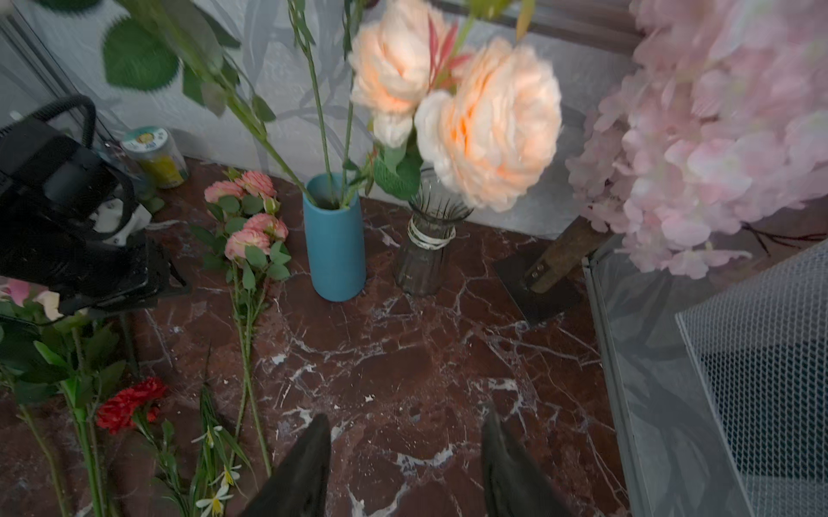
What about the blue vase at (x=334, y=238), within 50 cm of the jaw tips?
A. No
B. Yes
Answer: B
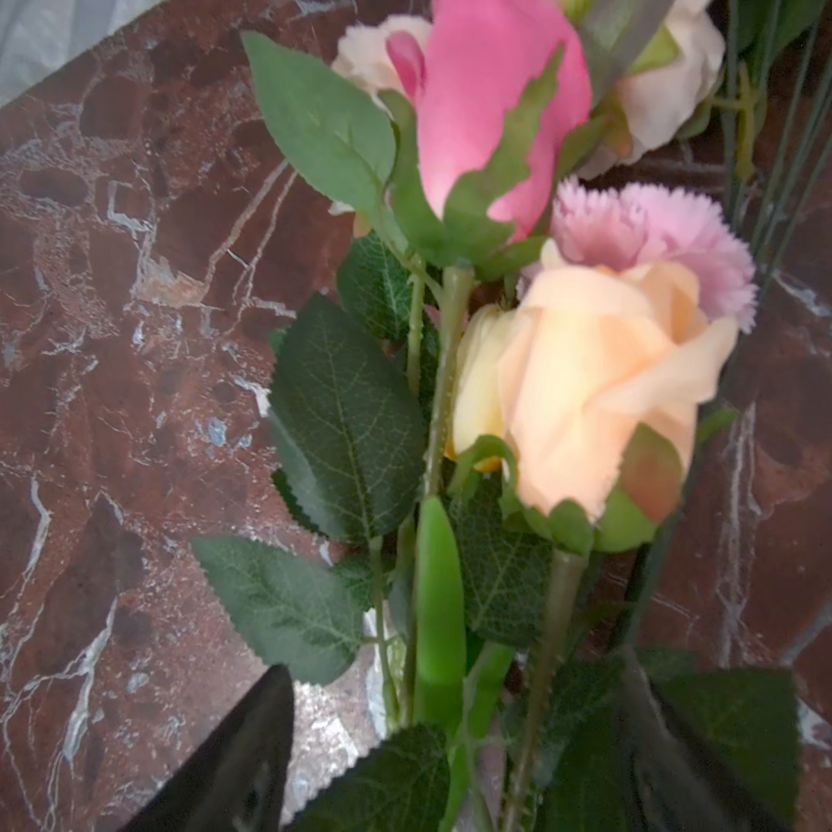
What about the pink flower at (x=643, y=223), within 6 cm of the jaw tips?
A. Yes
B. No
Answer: B
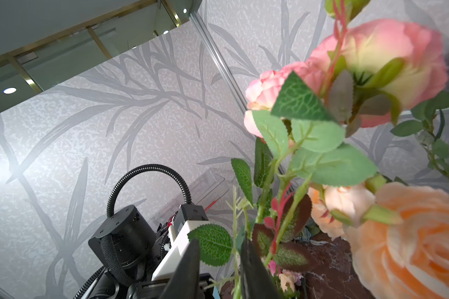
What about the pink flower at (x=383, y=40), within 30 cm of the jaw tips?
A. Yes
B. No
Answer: A
